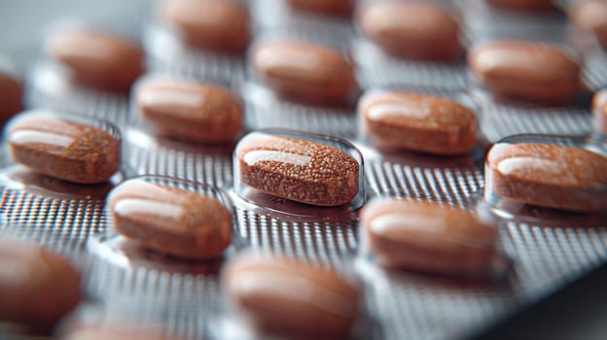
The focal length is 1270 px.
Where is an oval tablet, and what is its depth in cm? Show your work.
Location: (429, 238)
Endpoints: (361, 222), (496, 253)
Size in pixels = sqrt((496 - 361)^2 + (253 - 222)^2) = 139 px
Real size ≈ 1.6 cm
Depth = focal length * real size / size in pixels = 1270 * 1.6 / 139 = 14.6 cm
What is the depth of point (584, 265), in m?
0.151
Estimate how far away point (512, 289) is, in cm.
14.6
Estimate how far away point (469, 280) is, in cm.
14.7
